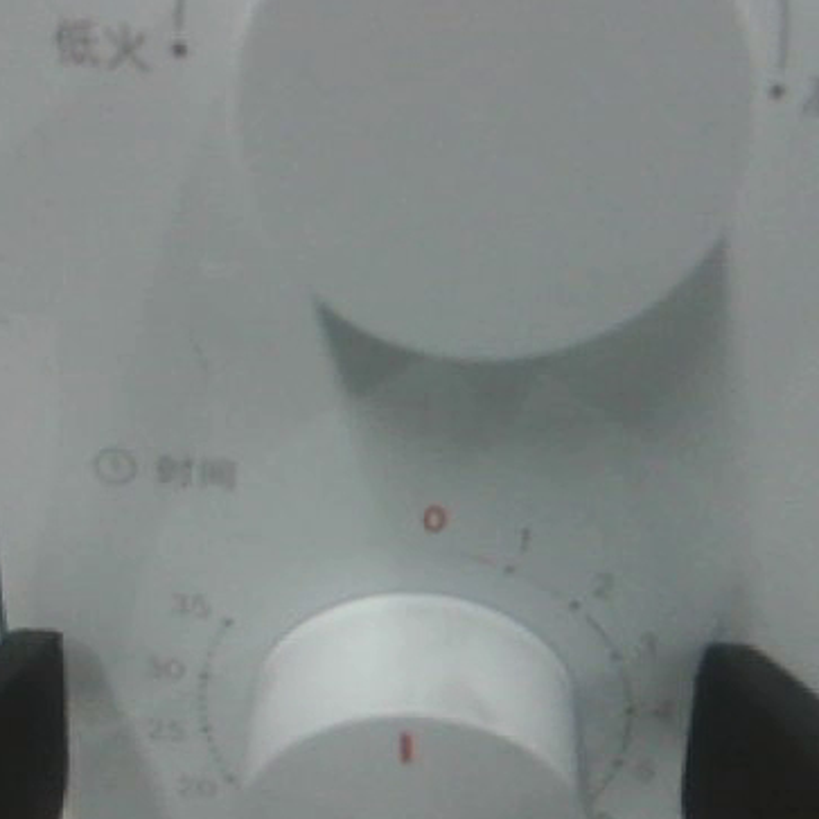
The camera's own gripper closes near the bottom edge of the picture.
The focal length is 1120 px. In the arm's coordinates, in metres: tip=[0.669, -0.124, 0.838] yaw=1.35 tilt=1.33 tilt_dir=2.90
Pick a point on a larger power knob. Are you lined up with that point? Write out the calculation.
Larger power knob: at (488, 127)
Going straight down, the gripper lands at: (436, 803)
Offset right in the image ≈ -0.004 m
Offset up in the image ≈ 0.000 m
Image right, in the arm's axes = (cos(yaw), sin(yaw)) = (cos(1.35), sin(1.35)) = (0.219, 0.976)
Image up, in the arm's axes = (-sin(yaw), cos(yaw)) = (-0.976, 0.219)
Move = offset right × image right + offset up × image up = -0.004 × (0.219, 0.976) + 0.000 × (-0.976, 0.219) = (-0.001, -0.004) m
New position = tip + move = (0.669, -0.124) + (-0.001, -0.004) = (0.668, -0.128) m
Length of the move = √((-0.001)² + (-0.004)²) = 0.004 m
Lined up (within 0.02 m)? 0.004 < 0.02, so yes
